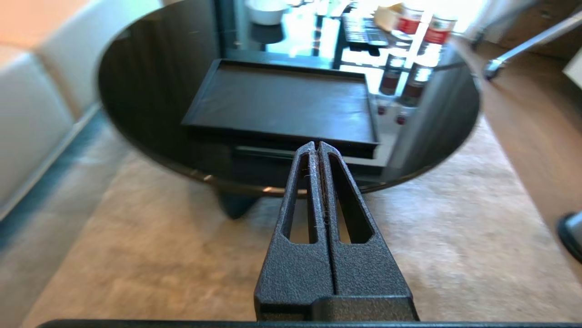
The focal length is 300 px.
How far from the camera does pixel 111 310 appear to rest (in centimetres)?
74.0

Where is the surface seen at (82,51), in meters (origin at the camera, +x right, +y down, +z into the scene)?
(-0.690, -0.398, 0.976)

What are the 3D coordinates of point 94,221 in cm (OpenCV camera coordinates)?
(-60.6, 15.2, 91.9)

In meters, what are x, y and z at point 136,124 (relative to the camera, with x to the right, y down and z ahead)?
(-0.286, -0.088, 0.550)

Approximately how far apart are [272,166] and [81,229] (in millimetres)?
747

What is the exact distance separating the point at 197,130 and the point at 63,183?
780 mm

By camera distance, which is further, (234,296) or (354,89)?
(234,296)

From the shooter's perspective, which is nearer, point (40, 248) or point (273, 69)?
point (273, 69)

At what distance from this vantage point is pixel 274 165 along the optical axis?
49.9cm

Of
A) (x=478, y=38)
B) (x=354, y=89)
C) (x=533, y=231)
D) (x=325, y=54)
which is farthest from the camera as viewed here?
(x=478, y=38)

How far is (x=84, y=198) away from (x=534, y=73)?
228.5 centimetres

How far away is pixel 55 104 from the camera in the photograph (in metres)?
0.903

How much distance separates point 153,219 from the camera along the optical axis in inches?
36.60

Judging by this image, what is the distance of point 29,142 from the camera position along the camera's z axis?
825 millimetres

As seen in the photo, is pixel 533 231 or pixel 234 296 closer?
pixel 234 296

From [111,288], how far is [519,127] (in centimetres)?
168.7

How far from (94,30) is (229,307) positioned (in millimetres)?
1017

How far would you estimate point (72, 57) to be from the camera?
3.063 ft

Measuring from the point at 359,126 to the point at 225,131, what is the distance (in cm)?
25.1

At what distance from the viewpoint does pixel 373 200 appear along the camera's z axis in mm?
1010

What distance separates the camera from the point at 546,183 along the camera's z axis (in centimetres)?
111.6

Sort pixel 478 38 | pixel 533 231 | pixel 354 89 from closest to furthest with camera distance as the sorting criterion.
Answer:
1. pixel 354 89
2. pixel 533 231
3. pixel 478 38

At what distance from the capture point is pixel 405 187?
1058mm
